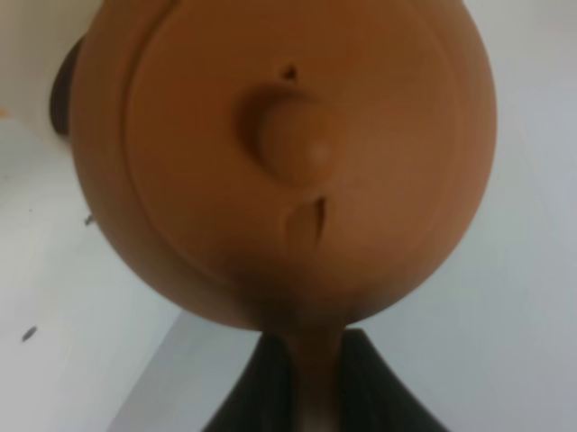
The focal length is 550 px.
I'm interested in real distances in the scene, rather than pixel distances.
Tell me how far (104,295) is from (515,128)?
31.0 cm

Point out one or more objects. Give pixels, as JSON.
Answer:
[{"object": "teapot", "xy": [288, 153]}]

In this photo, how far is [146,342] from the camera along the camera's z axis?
1.513 feet

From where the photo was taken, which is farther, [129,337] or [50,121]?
[129,337]

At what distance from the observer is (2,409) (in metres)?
0.32

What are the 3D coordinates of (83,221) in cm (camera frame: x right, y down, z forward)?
(-10.2, 0.2, 27.2)

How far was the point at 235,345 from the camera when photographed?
510 mm

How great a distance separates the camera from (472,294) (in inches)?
17.43

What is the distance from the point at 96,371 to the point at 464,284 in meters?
0.29

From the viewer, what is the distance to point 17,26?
139 mm

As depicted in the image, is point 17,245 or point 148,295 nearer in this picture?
point 17,245

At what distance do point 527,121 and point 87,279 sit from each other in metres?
0.32

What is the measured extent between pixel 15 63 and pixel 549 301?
0.40 m

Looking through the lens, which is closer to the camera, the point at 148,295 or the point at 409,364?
the point at 148,295

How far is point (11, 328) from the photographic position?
0.28 metres

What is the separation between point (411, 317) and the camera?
46.5cm

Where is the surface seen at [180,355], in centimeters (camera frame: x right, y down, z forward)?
(-10.5, 13.3, 52.7)

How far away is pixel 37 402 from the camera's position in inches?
14.00
